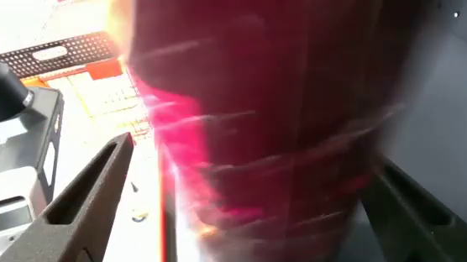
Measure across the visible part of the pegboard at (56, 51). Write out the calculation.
Physical size ≈ 6.1 cm
Opposite edges: (54, 41), (60, 69)
Apparent size = √((60 − 54)² + (69 − 41)²) = 29 px
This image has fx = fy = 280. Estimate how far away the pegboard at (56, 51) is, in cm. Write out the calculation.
Distance = focal length × physical size ÷ apparent size = 280 × 6.1 ÷ 29 = 58.9 cm
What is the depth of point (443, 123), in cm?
21.8
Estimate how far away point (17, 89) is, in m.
0.44
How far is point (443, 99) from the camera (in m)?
0.23
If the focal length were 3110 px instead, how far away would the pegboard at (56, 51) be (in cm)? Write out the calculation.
Distance = focal length × physical size ÷ apparent size = 3110 × 6.1 ÷ 29 = 654.2 cm
